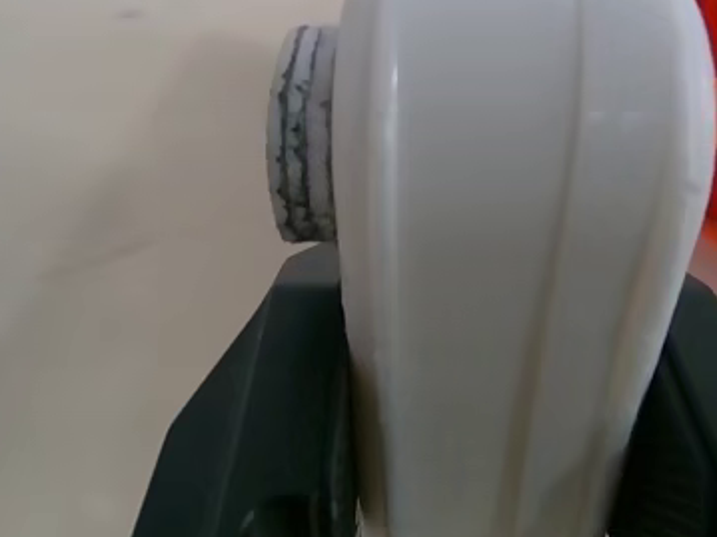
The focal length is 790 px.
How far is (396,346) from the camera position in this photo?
63 mm

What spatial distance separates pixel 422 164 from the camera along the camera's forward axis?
0.058 m

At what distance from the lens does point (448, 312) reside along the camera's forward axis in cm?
6.1

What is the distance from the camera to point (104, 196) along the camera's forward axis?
24.1cm

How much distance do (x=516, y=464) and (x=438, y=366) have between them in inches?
0.49

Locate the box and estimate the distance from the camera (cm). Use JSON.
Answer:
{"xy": [504, 188], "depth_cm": 5.8}

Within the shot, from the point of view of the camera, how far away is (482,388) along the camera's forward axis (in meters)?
0.064

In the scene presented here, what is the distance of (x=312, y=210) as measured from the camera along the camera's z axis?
0.070 metres

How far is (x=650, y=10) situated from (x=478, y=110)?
0.052ft

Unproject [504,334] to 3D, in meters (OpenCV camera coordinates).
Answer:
(0.011, 0.005, 0.061)

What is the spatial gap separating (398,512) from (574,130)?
3.9cm

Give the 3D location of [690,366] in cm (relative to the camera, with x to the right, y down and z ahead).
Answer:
(2.8, 0.8, 6.4)

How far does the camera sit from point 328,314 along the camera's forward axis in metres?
0.073

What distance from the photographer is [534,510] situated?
7.2cm
